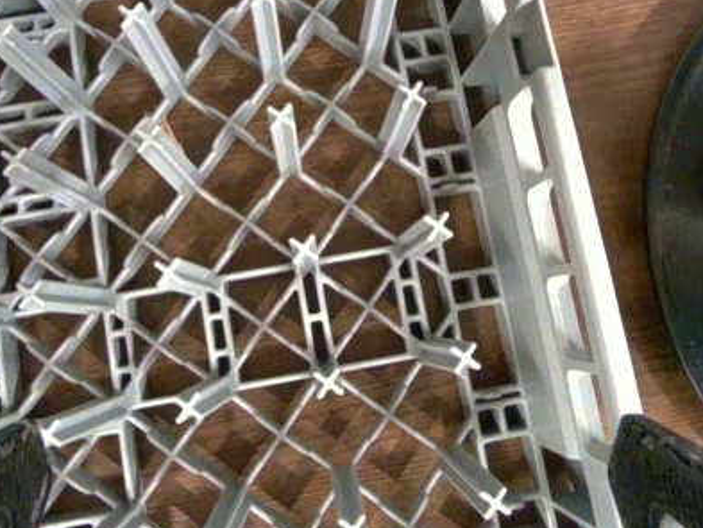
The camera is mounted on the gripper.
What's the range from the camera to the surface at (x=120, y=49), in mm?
Roughly 309 millimetres from the viewpoint.
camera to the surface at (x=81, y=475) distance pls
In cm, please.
I'd estimate 28.6 centimetres.
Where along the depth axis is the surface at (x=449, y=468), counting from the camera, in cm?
26.6 centimetres.
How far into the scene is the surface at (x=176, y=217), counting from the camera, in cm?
Maybe 30.9 centimetres.
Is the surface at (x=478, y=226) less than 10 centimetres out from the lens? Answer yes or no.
No.
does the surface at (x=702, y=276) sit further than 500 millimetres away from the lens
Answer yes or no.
No.
